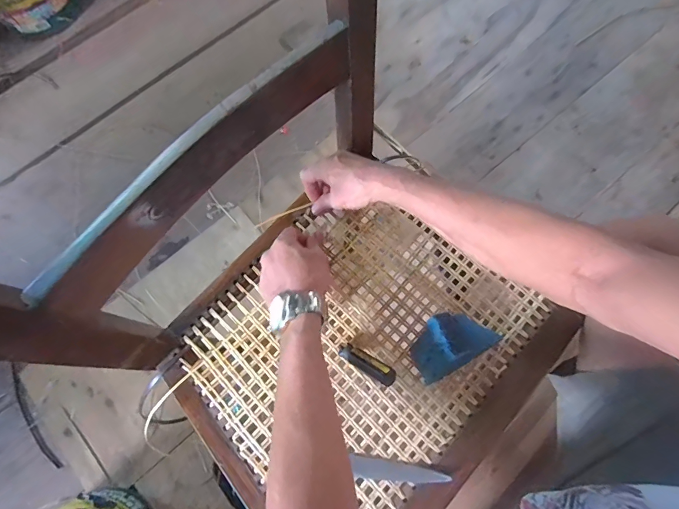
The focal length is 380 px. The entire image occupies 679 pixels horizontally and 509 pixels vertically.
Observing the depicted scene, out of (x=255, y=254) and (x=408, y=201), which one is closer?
(x=408, y=201)

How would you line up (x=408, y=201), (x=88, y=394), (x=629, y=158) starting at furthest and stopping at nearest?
(x=629, y=158) → (x=88, y=394) → (x=408, y=201)

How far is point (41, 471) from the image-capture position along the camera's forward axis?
0.84 metres

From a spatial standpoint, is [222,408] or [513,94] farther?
[513,94]

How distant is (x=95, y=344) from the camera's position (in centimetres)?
38.1

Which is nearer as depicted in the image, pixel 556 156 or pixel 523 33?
pixel 556 156

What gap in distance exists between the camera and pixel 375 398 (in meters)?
0.47

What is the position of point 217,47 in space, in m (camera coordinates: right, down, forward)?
(-0.380, -0.647, 1.181)

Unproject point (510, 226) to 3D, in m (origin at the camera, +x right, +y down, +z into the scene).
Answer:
(0.170, -0.028, 0.375)

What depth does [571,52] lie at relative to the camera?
111.8 cm

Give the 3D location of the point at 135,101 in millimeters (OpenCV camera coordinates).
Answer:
(-592, -445, 1095)

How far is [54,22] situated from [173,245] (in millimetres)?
864

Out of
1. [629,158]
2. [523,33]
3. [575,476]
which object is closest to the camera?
[575,476]

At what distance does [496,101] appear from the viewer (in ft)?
3.57

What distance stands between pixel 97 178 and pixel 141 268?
0.33 metres

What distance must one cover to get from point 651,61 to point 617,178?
0.42 m

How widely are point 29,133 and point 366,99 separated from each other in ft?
3.90

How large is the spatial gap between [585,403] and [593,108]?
930mm

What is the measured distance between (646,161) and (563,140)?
22.4cm

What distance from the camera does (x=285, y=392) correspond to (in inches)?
13.92

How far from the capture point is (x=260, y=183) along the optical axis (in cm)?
104.9

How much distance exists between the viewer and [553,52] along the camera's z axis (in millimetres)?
1107

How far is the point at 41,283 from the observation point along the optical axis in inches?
11.65
